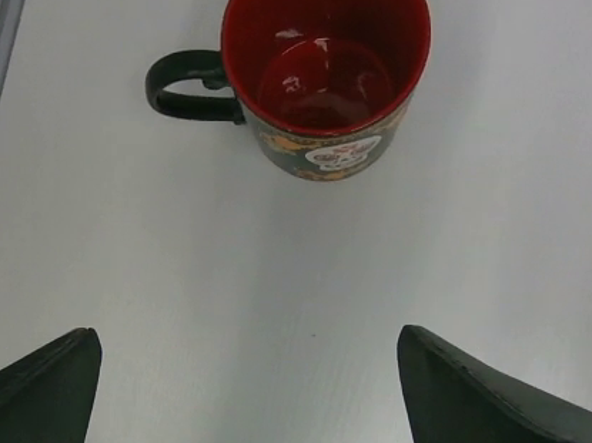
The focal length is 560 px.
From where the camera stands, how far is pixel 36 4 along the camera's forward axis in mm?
419

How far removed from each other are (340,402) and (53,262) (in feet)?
0.744

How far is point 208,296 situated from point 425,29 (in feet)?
0.700

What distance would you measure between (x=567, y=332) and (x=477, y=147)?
0.132 m

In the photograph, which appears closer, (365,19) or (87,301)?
(365,19)

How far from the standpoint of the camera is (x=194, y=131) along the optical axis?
397 millimetres

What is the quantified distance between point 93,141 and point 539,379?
0.345 meters

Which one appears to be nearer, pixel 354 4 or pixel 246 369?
pixel 354 4

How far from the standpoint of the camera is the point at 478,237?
1.231ft

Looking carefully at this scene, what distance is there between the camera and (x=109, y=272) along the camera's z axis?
0.387 m

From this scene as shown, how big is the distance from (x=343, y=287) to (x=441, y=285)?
64 millimetres

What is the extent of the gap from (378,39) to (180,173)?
0.515 feet

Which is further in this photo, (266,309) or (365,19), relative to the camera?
(266,309)

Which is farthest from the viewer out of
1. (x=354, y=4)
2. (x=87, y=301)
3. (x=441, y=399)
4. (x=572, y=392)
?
(x=87, y=301)

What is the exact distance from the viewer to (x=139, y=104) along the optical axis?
402 mm

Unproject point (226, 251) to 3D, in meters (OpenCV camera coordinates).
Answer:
(-0.049, 0.021, 0.384)

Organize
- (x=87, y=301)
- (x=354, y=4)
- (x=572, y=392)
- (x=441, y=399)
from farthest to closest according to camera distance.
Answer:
(x=87, y=301)
(x=572, y=392)
(x=354, y=4)
(x=441, y=399)

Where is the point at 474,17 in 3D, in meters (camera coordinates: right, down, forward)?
(0.118, -0.135, 0.395)

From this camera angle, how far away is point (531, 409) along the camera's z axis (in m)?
0.089

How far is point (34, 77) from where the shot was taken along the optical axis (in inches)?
16.18

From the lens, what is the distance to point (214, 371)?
373 millimetres

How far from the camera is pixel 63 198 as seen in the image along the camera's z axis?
0.397 m

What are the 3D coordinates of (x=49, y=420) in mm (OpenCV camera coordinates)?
(-51, 41, 107)
